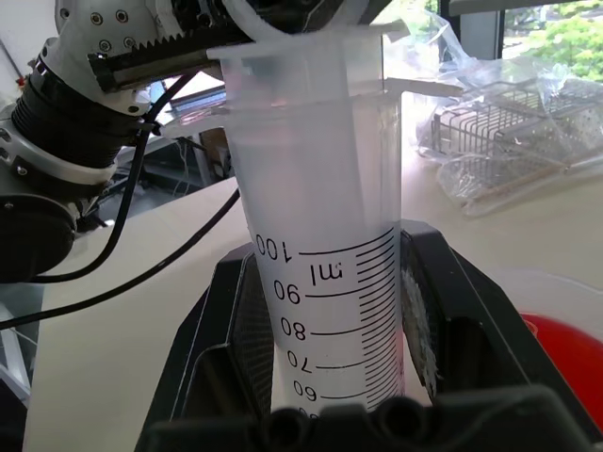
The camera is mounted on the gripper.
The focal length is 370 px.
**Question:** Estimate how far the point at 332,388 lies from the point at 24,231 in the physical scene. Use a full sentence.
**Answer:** In the real scene, the point at 24,231 and the point at 332,388 are separated by 20.9 centimeters, point to point.

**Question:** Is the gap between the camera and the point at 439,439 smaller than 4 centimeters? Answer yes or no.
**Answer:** no

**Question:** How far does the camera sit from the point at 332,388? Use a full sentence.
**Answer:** In this image, the depth of the point at 332,388 is roughly 8.8 centimeters.

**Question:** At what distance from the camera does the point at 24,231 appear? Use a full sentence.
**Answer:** Relative to the camera, the point at 24,231 sits at a depth of 21.2 centimeters.

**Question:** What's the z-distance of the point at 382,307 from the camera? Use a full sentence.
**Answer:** The point at 382,307 lies at roughly 8.2 centimeters from the camera.

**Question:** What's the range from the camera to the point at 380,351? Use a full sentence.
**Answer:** In this image, the depth of the point at 380,351 is roughly 8.6 centimeters.

